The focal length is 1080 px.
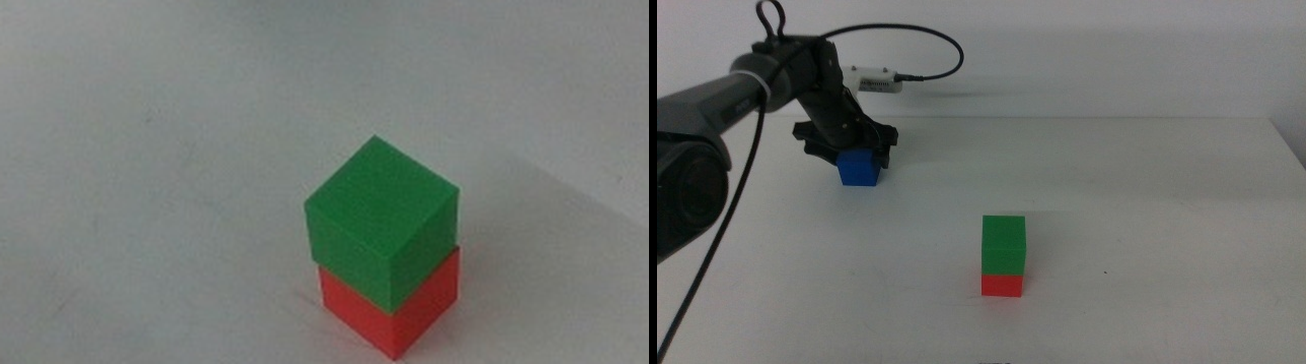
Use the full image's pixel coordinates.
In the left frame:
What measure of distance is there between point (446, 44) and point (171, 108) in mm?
172

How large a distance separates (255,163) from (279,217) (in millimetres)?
40

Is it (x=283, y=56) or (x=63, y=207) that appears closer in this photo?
(x=63, y=207)

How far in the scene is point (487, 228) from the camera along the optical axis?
58.4cm

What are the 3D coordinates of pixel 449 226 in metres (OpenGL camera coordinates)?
(0.057, -0.020, -0.495)

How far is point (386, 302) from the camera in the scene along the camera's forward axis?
497 millimetres

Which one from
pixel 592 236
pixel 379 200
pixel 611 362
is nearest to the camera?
pixel 379 200

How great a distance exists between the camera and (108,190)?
61.5cm

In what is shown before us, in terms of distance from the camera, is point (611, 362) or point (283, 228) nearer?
point (611, 362)

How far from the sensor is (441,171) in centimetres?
60.9

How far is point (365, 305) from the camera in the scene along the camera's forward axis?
1.695ft

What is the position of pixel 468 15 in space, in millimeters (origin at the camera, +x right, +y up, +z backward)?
(89, 103, -681)

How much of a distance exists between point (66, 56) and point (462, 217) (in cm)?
27.4

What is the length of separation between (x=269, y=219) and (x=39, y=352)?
5.60 inches

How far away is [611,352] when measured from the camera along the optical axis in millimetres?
536

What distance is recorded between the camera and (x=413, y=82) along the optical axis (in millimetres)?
650

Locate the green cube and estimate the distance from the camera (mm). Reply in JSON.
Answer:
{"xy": [382, 209], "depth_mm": 475}

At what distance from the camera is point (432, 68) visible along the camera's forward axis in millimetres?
656

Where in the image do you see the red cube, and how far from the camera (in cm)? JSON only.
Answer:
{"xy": [393, 305], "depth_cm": 49.7}
